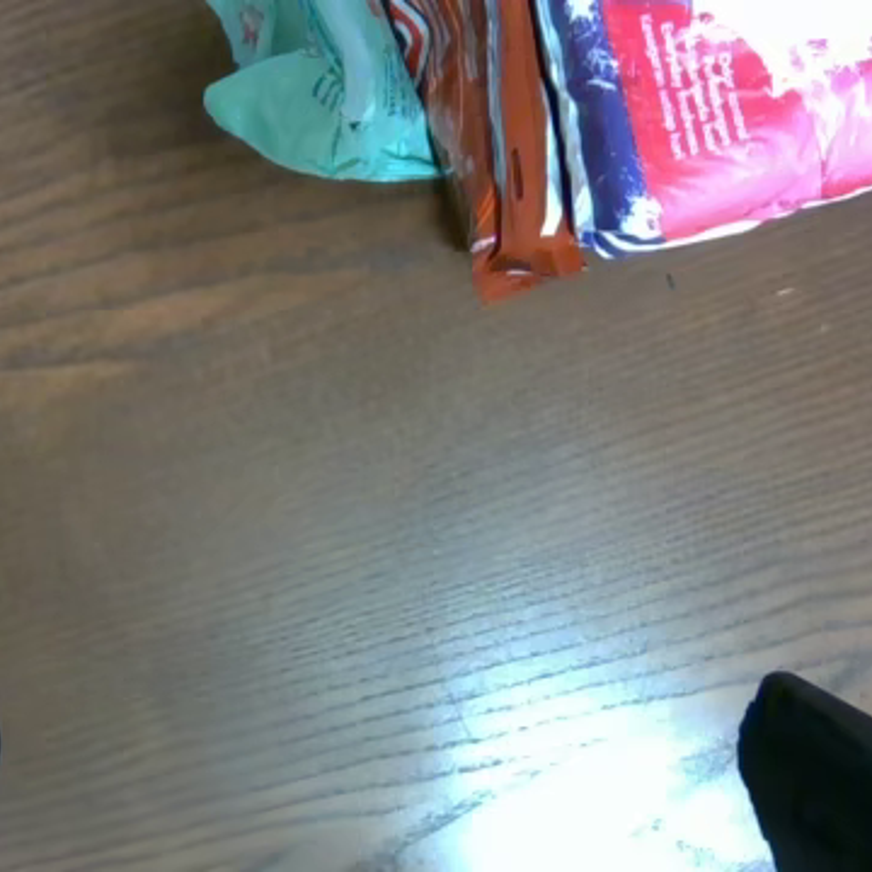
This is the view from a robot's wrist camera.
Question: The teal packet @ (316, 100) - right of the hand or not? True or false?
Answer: false

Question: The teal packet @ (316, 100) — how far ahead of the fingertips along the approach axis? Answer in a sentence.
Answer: The fingertips would come level with the teal packet @ (316, 100) after a forward move of 0.173 metres.

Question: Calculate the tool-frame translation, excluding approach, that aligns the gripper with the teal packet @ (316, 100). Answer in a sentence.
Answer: Aligning the claw with the teal packet @ (316, 100) in the gripper's own frame takes 0.012 metres left and 0.060 metres up.

